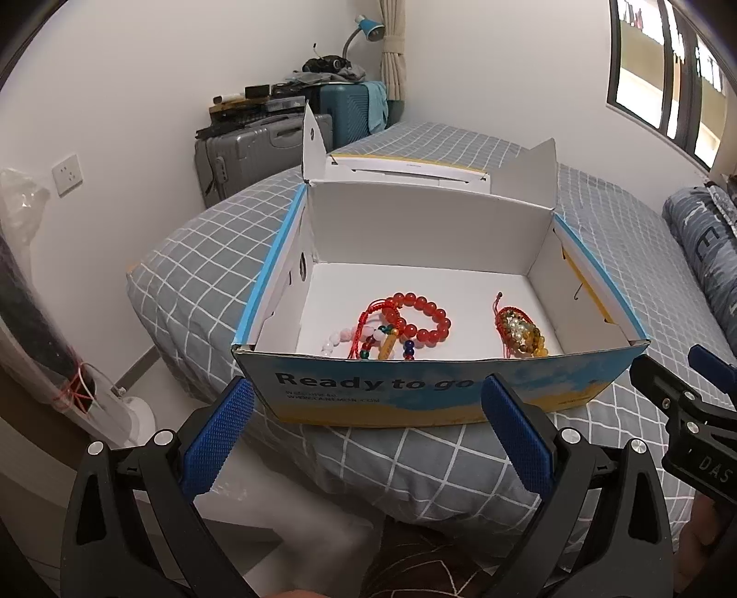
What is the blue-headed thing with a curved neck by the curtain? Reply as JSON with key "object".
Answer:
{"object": "lamp"}
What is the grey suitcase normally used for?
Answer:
Carrying belongings when travelling
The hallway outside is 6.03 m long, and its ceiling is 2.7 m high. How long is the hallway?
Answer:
The hallway is 6.03 m long.
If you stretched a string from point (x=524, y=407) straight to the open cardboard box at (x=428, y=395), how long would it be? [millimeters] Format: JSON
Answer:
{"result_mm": 105}
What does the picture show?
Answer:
A two-jawed gripper is in front of an open cardboard box holding beaded bracelets, set on a bed with a grey checked cover.
